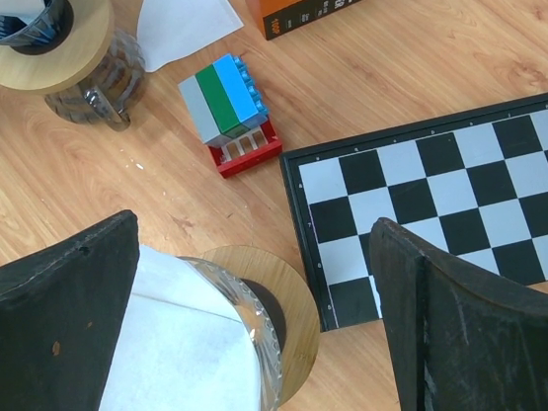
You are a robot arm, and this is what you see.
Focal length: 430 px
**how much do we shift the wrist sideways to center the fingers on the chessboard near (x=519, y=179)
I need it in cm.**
22.4cm right

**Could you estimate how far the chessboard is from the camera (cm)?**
36.9cm

